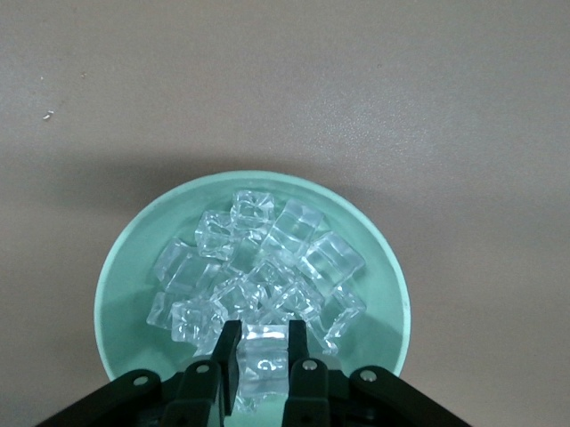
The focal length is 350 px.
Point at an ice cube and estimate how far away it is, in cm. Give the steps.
Location: (291, 231)
Edges: (275, 222), (308, 241)
Span in pixels = √((308 − 275)² + (241 − 222)²) = 38 px
Physical span ≈ 1.8 cm
Distance = focal length × physical span / span in pixels = 350 × 1.8 / 38 = 16.6 cm
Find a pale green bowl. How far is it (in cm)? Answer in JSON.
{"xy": [129, 344], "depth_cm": 16.0}
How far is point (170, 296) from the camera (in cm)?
17.0
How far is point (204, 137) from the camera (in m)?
0.183
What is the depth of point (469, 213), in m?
0.188
